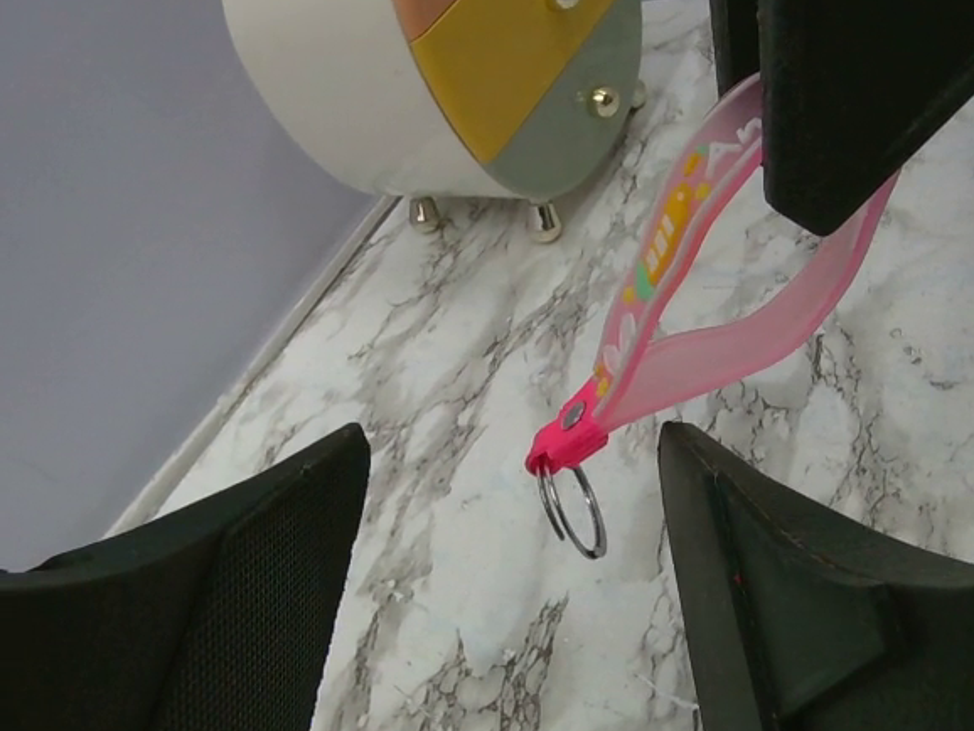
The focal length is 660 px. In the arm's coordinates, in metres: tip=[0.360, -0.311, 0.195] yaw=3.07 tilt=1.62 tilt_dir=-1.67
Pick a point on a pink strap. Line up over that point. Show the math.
Pink strap: pixel (642, 378)
Going straight down, the gripper lands at: (703, 673)
Gap right in the picture ≈ 0.034 m, after correcting for the viewing angle (in raw pixels, the point is left of the landing spot)
Gap up in the picture ≈ -0.005 m, after correcting for the viewing angle (in raw pixels, the point is above the landing spot)
Picture right, in the arm's axes = (cos(yaw), sin(yaw)) = (cos(3.07), sin(3.07)) = (-0.997, 0.072)
Picture up, in the arm's axes = (-sin(yaw), cos(yaw)) = (-0.072, -0.997)
Move = gap right · picture right + gap up · picture up = 0.034 · (-0.997, 0.072) + (-0.005) · (-0.072, -0.997) = (-0.034, 0.007) m
New position = tip + move = (0.360, -0.311) + (-0.034, 0.007) = (0.326, -0.304) m
Distance to move = √((-0.034)² + 0.007²) = 0.035 m
Lined up already (within 0.02 m)? 0.035 ≥ 0.02, so no
